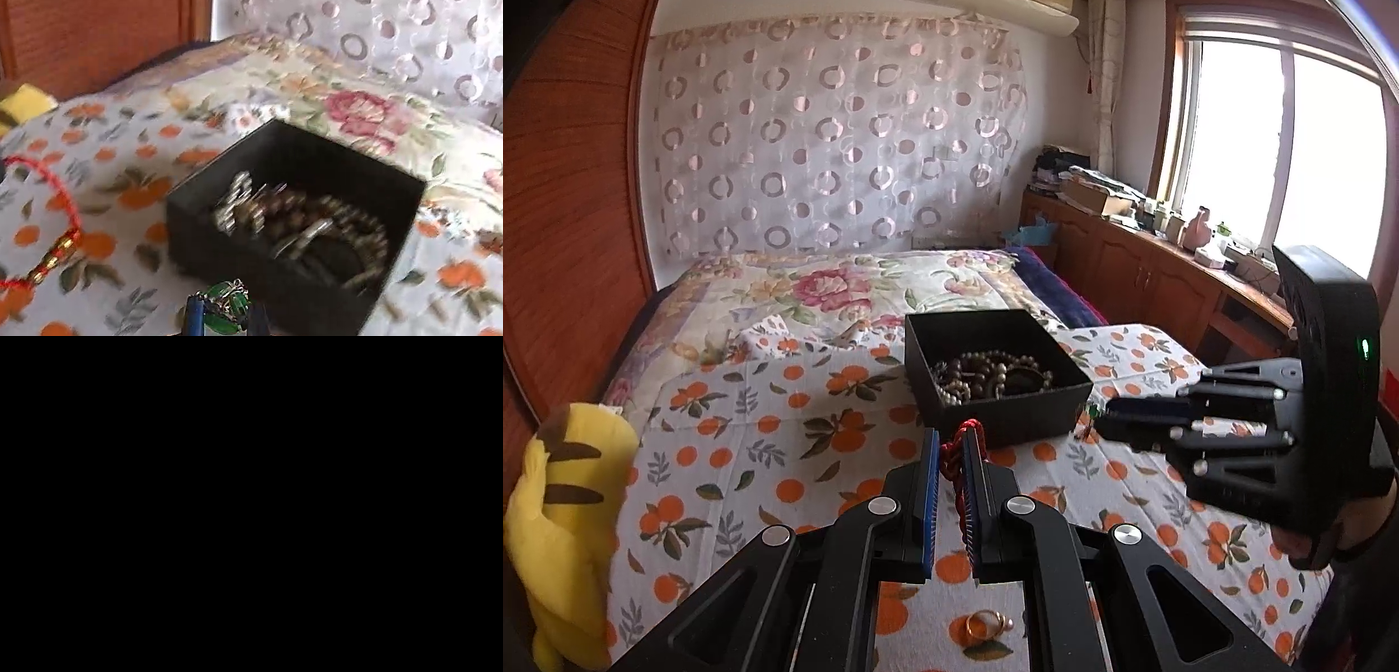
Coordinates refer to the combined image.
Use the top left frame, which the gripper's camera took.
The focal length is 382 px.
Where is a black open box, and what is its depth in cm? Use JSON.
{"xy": [283, 289], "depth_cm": 19.0}
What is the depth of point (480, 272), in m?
0.250
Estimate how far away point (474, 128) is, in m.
1.023
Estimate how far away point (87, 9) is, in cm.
87.8
